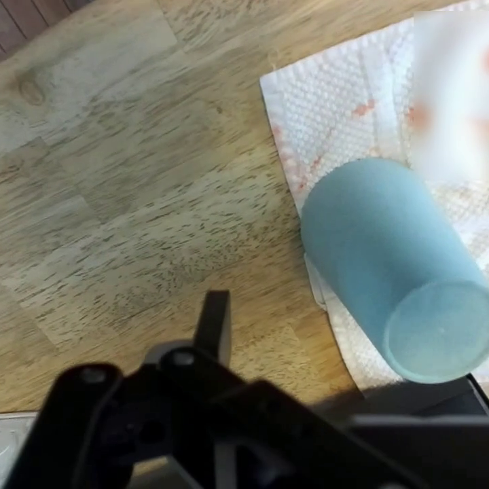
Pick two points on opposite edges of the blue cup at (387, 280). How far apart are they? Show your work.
Physical size ≈ 6.4 cm
Edge pixels: (348, 310), (454, 231)
Size in pixels = sqrt((454 - 348)^2 + (310 - 231)^2) = 132 px
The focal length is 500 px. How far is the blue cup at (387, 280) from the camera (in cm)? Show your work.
Distance from the camera = focal length * physical size / size in pixels = 500 * 6.4 / 132 = 24.2 cm
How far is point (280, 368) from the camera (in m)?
0.386
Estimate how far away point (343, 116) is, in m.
0.301
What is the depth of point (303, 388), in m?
0.395
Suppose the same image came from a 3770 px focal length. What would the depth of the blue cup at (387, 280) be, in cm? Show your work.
Distance from the camera = focal length * physical size / size in pixels = 3770 * 6.4 / 132 = 182.8 cm
